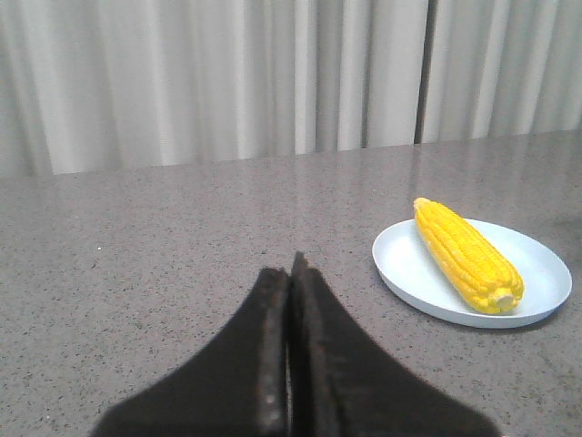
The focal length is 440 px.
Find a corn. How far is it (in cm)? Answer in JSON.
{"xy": [487, 281], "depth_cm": 38.0}
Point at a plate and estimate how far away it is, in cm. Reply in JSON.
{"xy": [411, 273], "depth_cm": 45.4}
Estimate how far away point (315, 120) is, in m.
0.823
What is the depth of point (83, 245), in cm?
52.4
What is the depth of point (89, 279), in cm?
45.8
